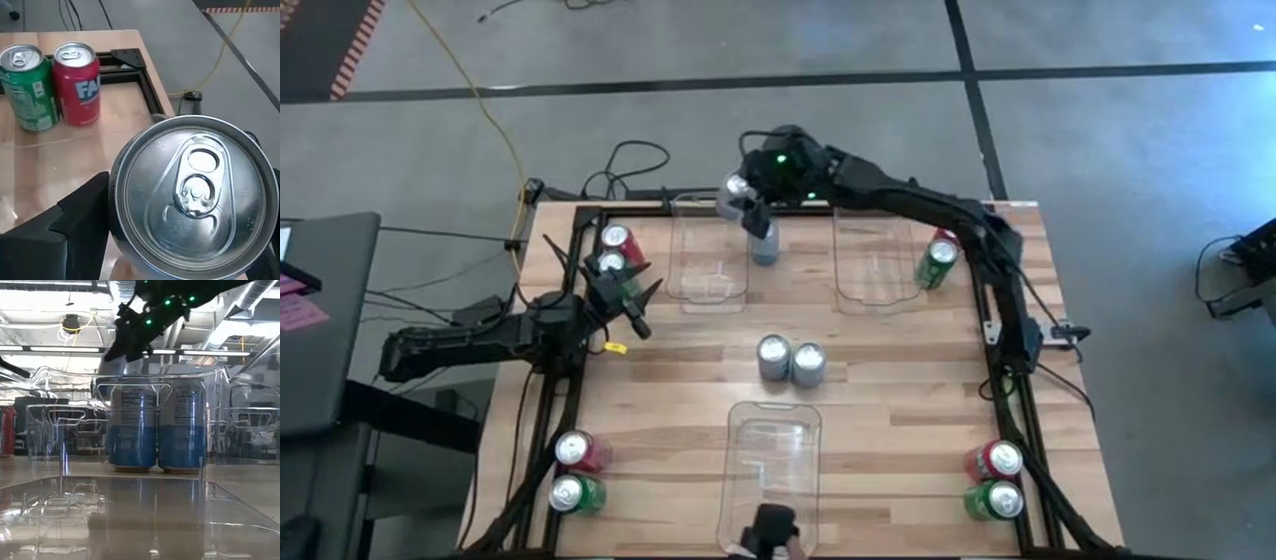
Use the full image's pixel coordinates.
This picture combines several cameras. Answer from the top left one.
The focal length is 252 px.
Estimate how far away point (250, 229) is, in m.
0.083
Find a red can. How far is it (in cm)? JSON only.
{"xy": [78, 74], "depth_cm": 32.8}
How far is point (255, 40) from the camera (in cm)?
255.4
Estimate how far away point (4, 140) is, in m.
0.383
